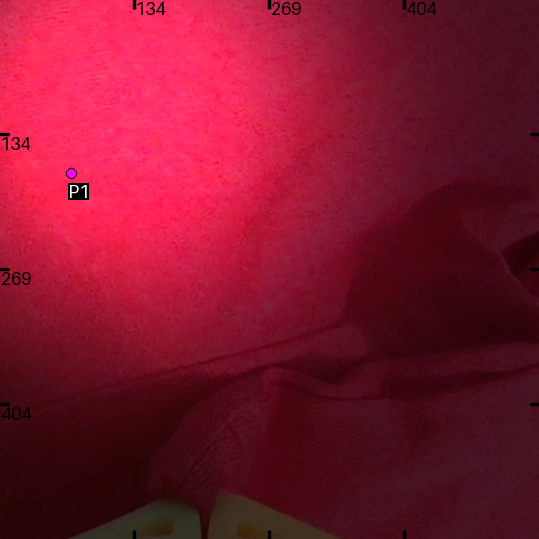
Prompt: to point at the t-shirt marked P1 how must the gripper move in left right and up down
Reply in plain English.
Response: Relative to where the gripper currently aims, the t-shirt marked P1 lies 2.3 cm left and 4.2 cm up.

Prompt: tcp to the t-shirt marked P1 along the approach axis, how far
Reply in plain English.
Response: Measured along the approach axis, the fingertips are short of the t-shirt marked P1 by 4.0 cm.

